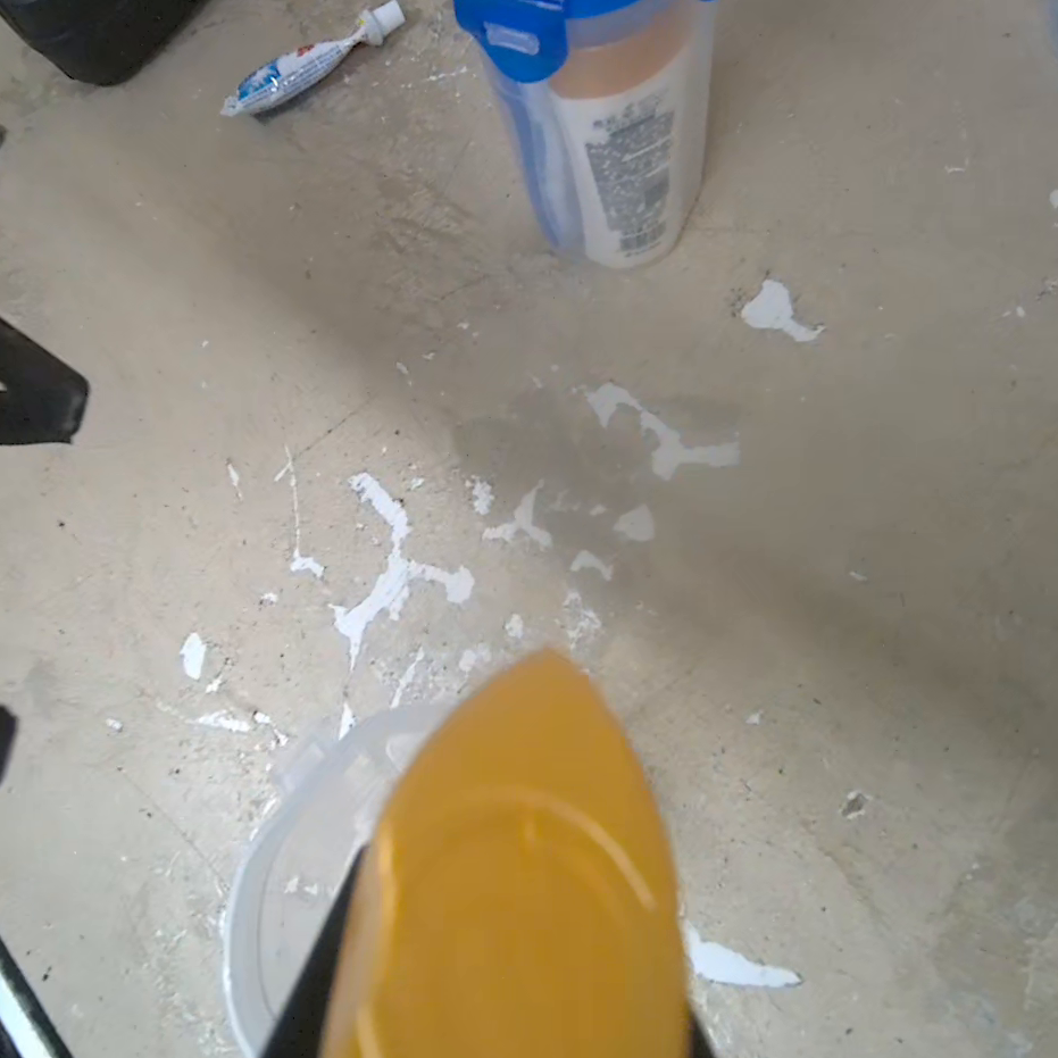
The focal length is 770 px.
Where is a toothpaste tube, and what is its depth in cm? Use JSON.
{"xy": [293, 71], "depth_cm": 38.6}
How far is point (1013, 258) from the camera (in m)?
0.291
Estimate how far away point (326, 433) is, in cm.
34.0
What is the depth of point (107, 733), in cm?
32.4
